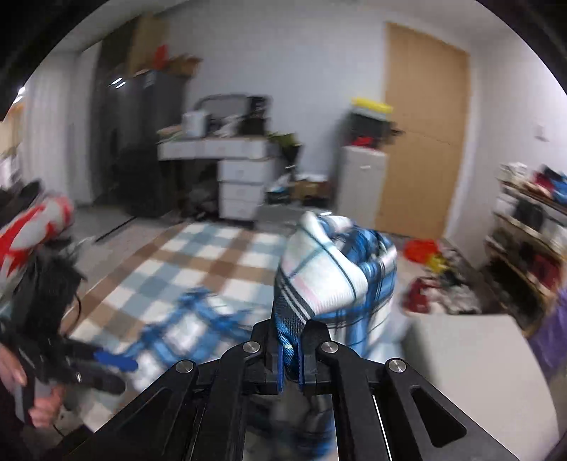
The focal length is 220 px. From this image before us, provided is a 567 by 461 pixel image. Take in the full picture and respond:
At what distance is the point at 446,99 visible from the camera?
118.4 cm

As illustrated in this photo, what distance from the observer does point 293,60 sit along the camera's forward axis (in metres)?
1.291

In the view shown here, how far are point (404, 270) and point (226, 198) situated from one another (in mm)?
1328

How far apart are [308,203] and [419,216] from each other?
1183mm

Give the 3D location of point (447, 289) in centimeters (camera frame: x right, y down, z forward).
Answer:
(97.4, 28.9, 104.8)

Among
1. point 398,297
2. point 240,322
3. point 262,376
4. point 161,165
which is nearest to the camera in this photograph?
point 262,376

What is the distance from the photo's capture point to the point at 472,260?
1.264m

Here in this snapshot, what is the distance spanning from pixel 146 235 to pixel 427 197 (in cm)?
236.6

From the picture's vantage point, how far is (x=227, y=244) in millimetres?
609

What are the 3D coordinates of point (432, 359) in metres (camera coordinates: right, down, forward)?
(0.219, 0.178, 0.241)

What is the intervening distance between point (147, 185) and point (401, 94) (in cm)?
219.4

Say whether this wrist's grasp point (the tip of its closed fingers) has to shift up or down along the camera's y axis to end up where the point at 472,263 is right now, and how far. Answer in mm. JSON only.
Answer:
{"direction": "down", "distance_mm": 133}

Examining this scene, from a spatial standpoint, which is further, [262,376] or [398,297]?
[398,297]

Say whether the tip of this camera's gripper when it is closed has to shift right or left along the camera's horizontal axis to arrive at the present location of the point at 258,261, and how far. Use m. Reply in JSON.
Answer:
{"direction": "left", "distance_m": 0.075}

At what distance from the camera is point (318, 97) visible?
4.695ft

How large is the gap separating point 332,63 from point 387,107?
62.6cm

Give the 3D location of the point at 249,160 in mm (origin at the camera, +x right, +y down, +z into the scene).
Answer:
(-251, -547, 1371)

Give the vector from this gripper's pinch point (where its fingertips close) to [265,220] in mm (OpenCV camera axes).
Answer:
(-132, -168, 1182)

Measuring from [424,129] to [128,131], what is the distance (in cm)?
243.7

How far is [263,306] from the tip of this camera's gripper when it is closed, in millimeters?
293

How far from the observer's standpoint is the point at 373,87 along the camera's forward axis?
1.312 meters

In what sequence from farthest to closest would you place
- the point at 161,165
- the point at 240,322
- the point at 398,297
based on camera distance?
the point at 161,165
the point at 398,297
the point at 240,322

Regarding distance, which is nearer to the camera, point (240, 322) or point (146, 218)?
point (240, 322)

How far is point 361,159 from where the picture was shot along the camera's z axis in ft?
4.036

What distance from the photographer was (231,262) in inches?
21.01

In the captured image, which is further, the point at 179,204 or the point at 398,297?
the point at 179,204

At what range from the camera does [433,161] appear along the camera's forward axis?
1486mm
